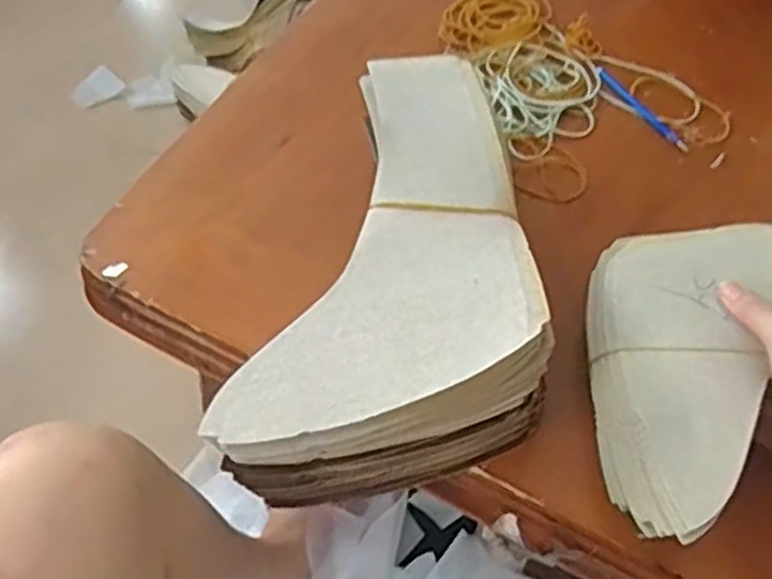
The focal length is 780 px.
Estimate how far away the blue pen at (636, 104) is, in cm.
62.4
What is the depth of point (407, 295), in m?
0.421
